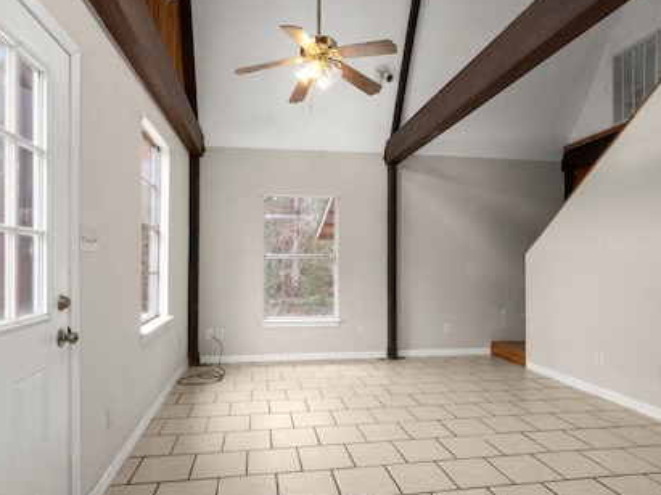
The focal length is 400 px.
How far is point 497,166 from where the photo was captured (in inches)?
221

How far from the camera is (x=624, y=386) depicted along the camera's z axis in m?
3.41

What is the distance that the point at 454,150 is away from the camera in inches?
214

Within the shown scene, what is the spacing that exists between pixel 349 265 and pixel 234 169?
6.07 feet

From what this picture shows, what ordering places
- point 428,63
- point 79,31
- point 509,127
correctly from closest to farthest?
point 79,31 → point 428,63 → point 509,127

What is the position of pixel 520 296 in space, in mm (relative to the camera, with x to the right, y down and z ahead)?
(2549, 684, 5517)

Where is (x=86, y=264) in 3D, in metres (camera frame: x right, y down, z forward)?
(-1.12, 0.08, 1.79)

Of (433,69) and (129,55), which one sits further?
(433,69)

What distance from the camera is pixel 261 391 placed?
3.67m

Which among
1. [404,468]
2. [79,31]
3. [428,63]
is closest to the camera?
[79,31]

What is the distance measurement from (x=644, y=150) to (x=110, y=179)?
153 inches

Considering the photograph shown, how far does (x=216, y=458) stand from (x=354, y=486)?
0.86 m

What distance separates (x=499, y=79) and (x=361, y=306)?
119 inches

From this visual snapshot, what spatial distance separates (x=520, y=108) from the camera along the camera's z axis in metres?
5.29

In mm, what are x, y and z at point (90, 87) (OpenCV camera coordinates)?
(-1125, -741, 1889)

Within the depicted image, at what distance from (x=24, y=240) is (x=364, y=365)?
3.94 meters

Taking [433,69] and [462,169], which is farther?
[462,169]

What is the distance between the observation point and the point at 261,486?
2042mm

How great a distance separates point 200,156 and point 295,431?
3.36 meters

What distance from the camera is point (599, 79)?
211 inches

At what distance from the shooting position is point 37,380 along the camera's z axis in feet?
4.51

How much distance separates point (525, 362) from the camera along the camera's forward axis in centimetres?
467

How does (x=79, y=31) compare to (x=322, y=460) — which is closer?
(x=79, y=31)
